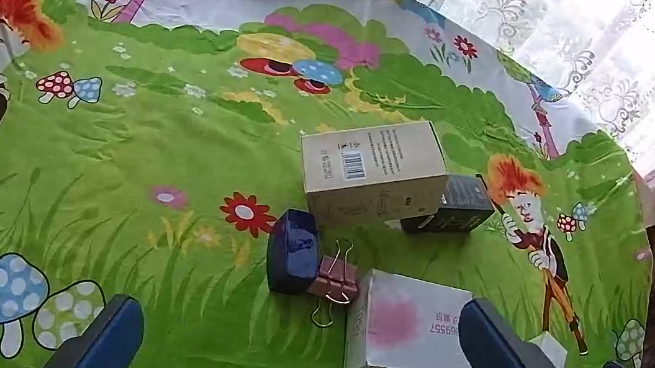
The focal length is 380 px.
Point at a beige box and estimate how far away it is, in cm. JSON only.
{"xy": [374, 174], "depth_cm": 24.5}
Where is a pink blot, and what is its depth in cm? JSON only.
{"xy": [405, 335], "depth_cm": 22.0}
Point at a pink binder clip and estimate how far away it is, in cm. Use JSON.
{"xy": [338, 286], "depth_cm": 24.3}
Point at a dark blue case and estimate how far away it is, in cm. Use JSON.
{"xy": [294, 261], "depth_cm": 23.1}
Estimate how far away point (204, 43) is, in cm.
36.6
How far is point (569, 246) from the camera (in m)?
0.403
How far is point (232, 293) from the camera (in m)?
0.235
